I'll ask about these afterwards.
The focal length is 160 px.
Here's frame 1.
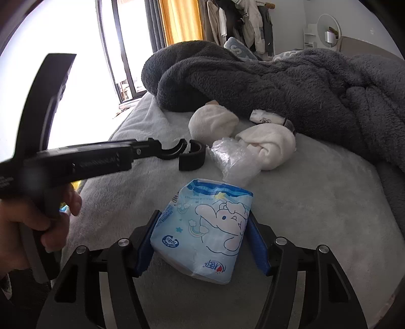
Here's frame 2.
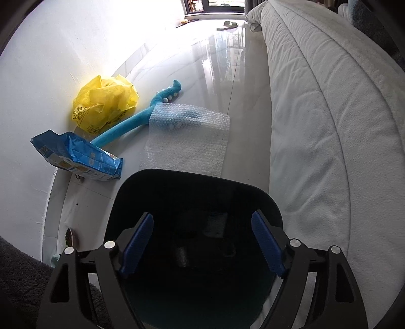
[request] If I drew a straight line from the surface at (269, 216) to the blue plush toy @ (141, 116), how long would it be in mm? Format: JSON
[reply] {"estimate_mm": 571}
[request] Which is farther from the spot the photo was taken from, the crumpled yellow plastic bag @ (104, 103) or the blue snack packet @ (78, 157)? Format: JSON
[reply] {"estimate": "crumpled yellow plastic bag"}
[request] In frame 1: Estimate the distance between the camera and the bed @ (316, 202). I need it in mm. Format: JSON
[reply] {"estimate_mm": 121}
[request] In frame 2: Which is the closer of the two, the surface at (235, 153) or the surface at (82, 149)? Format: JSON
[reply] {"estimate": "surface at (82, 149)"}
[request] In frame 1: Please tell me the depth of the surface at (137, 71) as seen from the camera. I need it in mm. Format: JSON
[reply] {"estimate_mm": 1808}
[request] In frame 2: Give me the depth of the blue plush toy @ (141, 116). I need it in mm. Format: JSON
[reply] {"estimate_mm": 557}
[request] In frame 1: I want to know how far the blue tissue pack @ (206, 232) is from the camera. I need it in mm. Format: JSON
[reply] {"estimate_mm": 92}
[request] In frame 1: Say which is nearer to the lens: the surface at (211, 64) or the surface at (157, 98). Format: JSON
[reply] {"estimate": "surface at (211, 64)"}
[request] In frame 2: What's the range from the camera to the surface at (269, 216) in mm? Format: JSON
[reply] {"estimate_mm": 164}
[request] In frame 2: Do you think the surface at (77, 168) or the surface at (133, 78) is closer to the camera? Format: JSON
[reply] {"estimate": "surface at (77, 168)"}
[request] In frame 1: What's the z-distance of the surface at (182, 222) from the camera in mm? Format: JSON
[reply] {"estimate_mm": 100}
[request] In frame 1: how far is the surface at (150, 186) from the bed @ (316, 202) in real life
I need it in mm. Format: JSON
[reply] {"estimate_mm": 170}
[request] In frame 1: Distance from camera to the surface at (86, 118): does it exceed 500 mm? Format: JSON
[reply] {"estimate": true}
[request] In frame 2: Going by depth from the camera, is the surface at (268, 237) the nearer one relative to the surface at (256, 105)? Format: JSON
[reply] {"estimate": true}
